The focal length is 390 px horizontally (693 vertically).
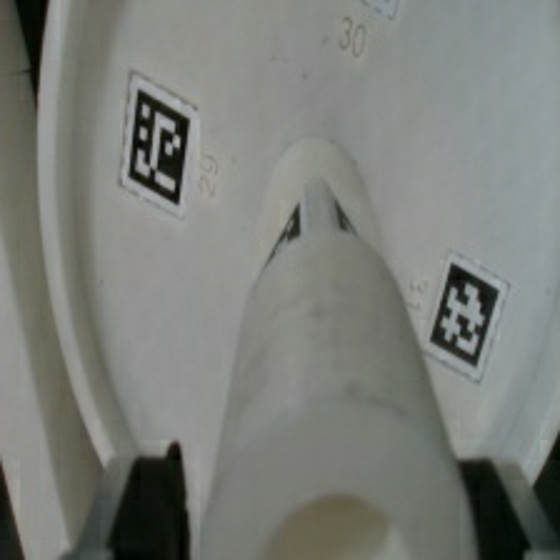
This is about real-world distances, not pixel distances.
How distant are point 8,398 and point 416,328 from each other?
0.511ft

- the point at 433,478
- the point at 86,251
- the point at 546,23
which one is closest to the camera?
the point at 433,478

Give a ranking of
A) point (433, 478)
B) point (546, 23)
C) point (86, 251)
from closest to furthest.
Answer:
1. point (433, 478)
2. point (546, 23)
3. point (86, 251)

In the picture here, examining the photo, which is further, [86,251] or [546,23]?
[86,251]

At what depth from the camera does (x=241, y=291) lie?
0.518ft

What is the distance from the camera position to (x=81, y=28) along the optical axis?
0.445 ft

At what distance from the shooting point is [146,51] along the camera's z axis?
0.14 meters

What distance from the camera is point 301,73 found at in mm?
141

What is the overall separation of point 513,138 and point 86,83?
0.503ft

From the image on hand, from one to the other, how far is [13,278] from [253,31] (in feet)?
0.32

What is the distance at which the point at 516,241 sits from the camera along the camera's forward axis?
0.487ft

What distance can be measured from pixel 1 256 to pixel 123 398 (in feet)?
0.18

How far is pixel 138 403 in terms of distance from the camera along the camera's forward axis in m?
0.17

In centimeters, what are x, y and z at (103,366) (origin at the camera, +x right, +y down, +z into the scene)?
(-7.4, 2.1, 16.3)

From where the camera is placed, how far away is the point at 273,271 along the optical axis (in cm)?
8.0

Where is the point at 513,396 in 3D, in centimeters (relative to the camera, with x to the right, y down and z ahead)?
(9.2, 2.7, 15.9)

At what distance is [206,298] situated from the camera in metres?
0.16

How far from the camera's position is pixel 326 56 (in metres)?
0.14

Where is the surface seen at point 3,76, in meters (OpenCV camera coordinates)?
(-0.098, -0.039, 0.138)

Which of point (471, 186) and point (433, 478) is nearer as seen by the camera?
point (433, 478)

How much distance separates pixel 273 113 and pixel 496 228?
86 mm

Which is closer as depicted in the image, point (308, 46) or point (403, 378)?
point (403, 378)
